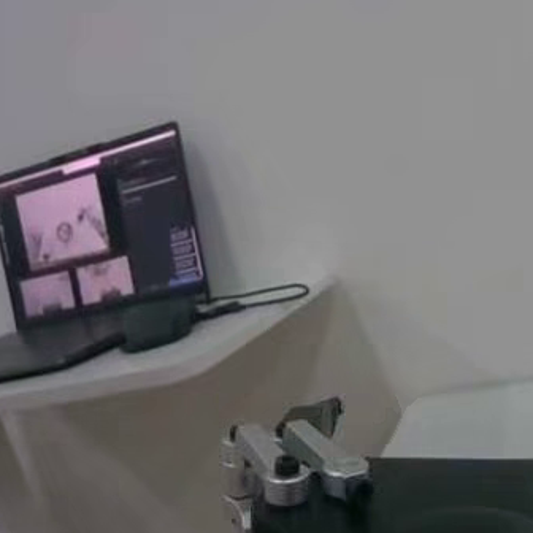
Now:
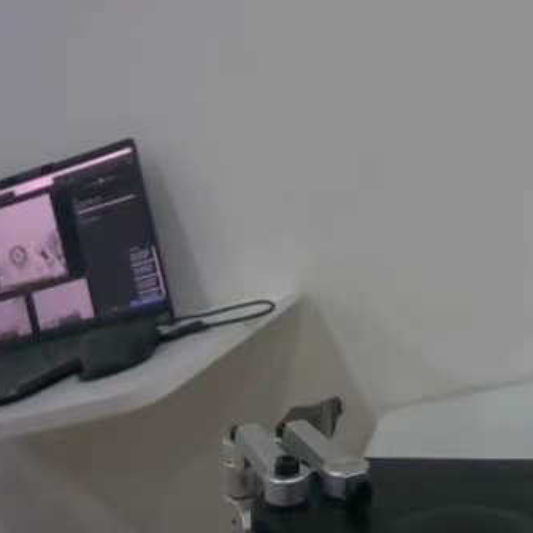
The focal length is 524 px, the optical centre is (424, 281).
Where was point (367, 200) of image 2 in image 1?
[401, 188]
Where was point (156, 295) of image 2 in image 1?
[194, 275]
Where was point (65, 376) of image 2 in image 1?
[109, 348]
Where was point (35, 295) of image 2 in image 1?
[79, 271]
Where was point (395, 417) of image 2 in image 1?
[420, 408]
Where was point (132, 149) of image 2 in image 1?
[175, 132]
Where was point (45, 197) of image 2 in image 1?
[91, 176]
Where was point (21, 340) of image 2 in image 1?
[64, 313]
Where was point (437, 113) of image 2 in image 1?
[475, 103]
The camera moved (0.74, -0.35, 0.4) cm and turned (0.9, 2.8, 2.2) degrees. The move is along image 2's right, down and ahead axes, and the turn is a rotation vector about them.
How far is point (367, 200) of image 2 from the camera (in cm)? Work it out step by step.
Match in image 1: (401, 188)
Lens distortion: small
Without the rotation = (401, 188) rotated by (-0.9, -2.8, -2.2) degrees = (372, 198)
Shift in x = 372 - 367 = 5 px, too small to triangulate
Depth ≈ 70.6 cm
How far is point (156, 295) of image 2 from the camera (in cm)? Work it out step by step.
Match in image 1: (194, 275)
Lens distortion: small
Without the rotation = (194, 275) rotated by (-0.9, -2.8, -2.2) degrees = (163, 293)
Shift in x = 163 - 156 = 7 px, too small to triangulate
Depth ≈ 72.3 cm
